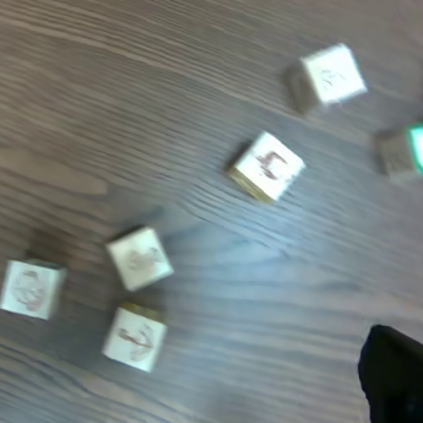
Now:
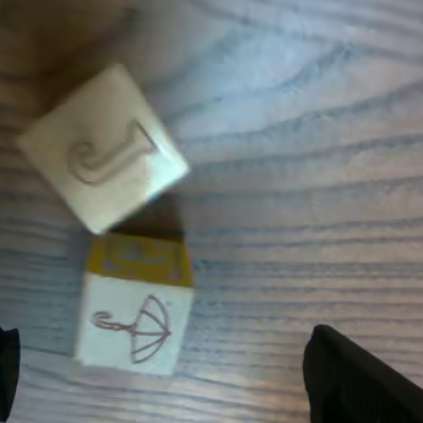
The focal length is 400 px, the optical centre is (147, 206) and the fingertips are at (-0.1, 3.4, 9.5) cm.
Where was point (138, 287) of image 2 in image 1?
[142, 319]
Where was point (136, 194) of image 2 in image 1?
[149, 276]
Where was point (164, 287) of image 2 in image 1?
[153, 321]
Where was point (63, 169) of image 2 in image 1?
[123, 260]
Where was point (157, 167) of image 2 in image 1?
[159, 266]
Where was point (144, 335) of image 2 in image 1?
[139, 345]
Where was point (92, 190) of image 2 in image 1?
[132, 271]
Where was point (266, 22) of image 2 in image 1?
[216, 223]
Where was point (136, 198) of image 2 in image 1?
[149, 277]
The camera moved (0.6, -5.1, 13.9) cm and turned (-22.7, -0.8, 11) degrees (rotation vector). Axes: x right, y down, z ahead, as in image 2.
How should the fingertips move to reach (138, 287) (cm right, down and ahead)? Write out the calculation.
Match in image 1: (142, 319)
Lens distortion: small
Corrected for the turn = (142, 319) rotated by (22.7, 0.8, -11) degrees = (154, 157)
Parallax in y = 157 - 287 = -130 px
Pixels from centre = 157 - 206 = -49 px
Depth = (focal length * move down - pixels from centre * move ahead) / parallax = (400 * (-5.1) - (-49) * 13.9) / (-130) = (-2040 - (-681.1)) / (-130) = -1358.9 / (-130) = 10.5 cm
Right of the camera = (x - centre x) * depth / focal length = (138 - 147) * 10.5 / 400 = -0.2 cm
Down from the camera = (y - centre y) * depth / focal length = (287 - 206) * 10.5 / 400 = 2.1 cm
Offset = (right, down, depth) - fingertips = (-0.2, 2.1, 10.5) - (-0.1, 3.4, 9.5) = (-0.1, -1.3, 1.0) cm
Between the fingers? maybe
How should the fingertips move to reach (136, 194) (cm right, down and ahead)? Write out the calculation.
Match in image 1: (149, 276)
Lens distortion: small
Corrected for the turn = (149, 276) rotated by (22.7, 0.8, -11) degrees = (153, 114)
Parallax in y = 114 - 194 = -80 px
Pixels from centre = 114 - 206 = -92 px
Depth = (focal length * move down - pixels from centre * move ahead) / parallax = (400 * (-5.1) - (-92) * 13.9) / (-80) = (-2040 - (-1278.8)) / (-80) = -761.2 / (-80) = 9.5 cm
Right of the camera = (x - centre x) * depth / focal length = (136 - 147) * 9.5 / 400 = -0.3 cm
Down from the camera = (y - centre y) * depth / focal length = (194 - 206) * 9.5 / 400 = -0.3 cm
Offset = (right, down, depth) - fingertips = (-0.3, -0.3, 9.5) - (-0.1, 3.4, 9.5) = (-0.2, -3.7, 0.0) cm
Between the fingers? no
